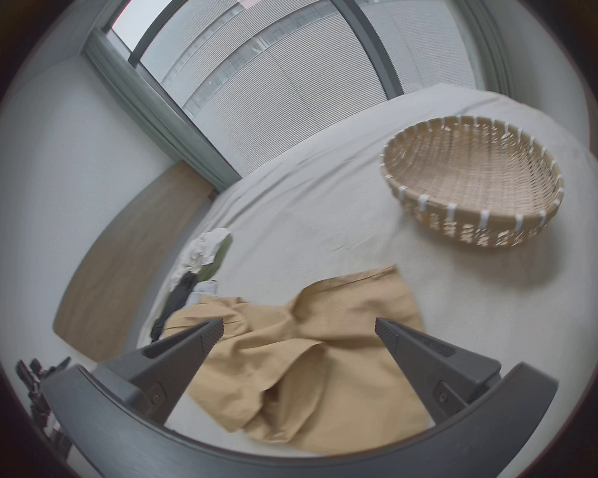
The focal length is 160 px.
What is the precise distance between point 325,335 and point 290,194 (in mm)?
426

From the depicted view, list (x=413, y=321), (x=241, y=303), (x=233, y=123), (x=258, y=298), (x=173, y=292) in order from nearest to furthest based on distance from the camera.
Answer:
(x=413, y=321)
(x=241, y=303)
(x=258, y=298)
(x=173, y=292)
(x=233, y=123)

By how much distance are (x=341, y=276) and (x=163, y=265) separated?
1.063 metres

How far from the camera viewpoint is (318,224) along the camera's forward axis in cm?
34.1

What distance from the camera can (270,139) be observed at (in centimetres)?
110.8

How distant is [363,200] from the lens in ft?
0.998

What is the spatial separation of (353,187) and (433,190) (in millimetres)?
174

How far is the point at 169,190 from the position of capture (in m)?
0.963

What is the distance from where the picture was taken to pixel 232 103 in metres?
0.915

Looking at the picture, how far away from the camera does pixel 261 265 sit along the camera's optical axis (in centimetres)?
36.8

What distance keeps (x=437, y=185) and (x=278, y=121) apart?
1.169 meters

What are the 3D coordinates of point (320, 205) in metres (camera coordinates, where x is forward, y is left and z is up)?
(0.377, -0.053, 0.080)

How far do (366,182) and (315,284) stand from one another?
259mm

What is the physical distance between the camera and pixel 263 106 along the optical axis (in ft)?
3.072

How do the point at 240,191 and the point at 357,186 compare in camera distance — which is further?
the point at 240,191

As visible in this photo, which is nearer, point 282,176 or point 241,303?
point 241,303

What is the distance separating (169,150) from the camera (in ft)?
3.379

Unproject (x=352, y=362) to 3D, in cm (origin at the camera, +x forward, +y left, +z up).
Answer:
(15.3, -6.2, -14.1)

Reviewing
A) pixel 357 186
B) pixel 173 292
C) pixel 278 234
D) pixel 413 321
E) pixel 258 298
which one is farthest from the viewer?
pixel 173 292

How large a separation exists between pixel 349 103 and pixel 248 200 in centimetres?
96.9

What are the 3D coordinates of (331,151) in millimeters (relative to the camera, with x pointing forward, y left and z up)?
(568, -130, 340)

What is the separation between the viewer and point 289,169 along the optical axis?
2.267 ft
